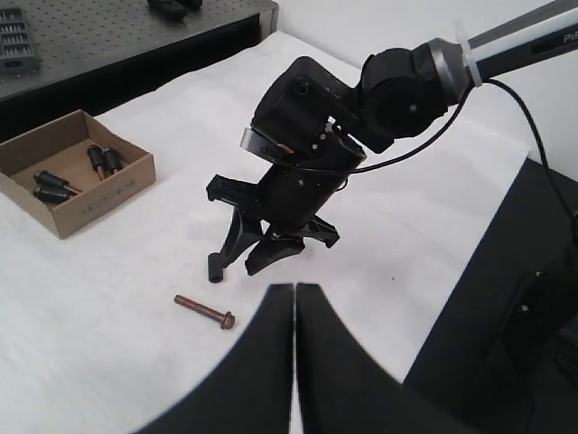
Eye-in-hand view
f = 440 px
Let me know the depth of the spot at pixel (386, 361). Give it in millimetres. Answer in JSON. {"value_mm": 495}
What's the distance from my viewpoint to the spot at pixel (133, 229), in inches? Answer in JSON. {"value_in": 22.8}
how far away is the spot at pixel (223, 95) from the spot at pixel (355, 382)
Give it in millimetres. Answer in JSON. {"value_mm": 788}
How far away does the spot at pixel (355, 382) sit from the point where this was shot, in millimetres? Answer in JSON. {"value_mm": 72}
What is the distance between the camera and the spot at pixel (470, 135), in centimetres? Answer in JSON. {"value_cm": 83.1}
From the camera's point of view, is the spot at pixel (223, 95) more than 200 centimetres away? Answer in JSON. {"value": false}
